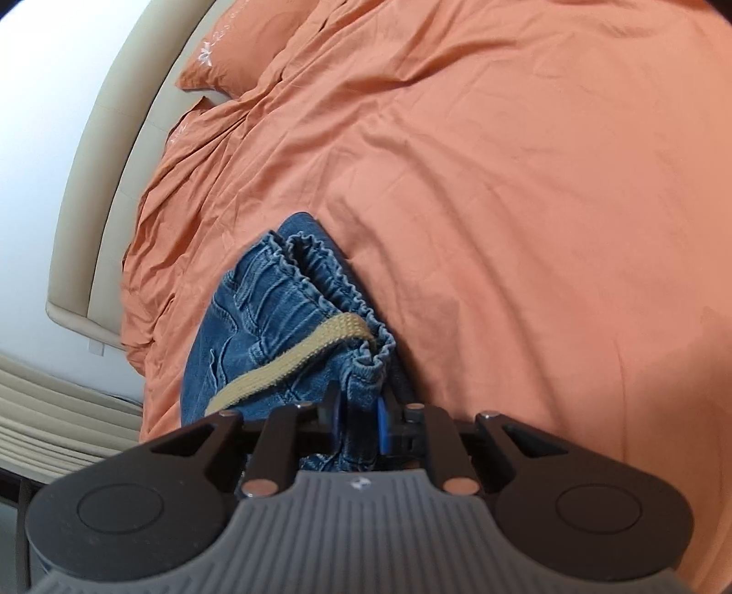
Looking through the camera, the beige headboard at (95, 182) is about 95 centimetres away.
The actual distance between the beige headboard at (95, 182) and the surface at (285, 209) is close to 120 centimetres.
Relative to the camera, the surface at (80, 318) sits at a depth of 121 centimetres.
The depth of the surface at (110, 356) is 150 centimetres.
